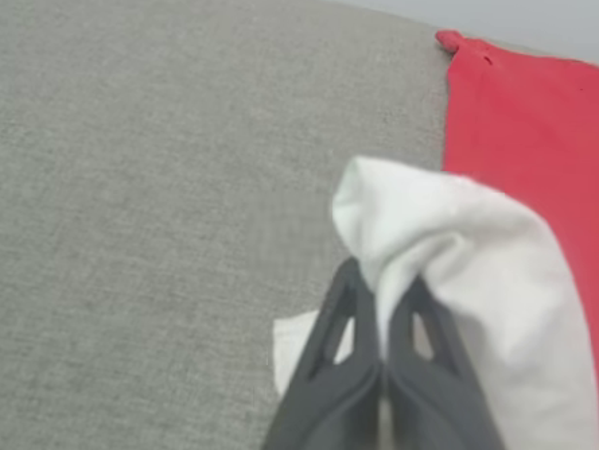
pixel x=486, y=231 camera range (centimetres) ... 9
sensor-to-pixel x=148, y=255 distance (centimetres) ... 26
pixel x=360, y=72 depth value (centimetres) ... 39
pixel x=471, y=208 distance from lens (centimetres) ... 9
true distance pixel x=237, y=201 to pixel x=19, y=239 (centimetres) ... 8
pixel x=183, y=384 observed depth (centimetres) ... 22
depth of pixel x=19, y=239 (centimetres) ... 26
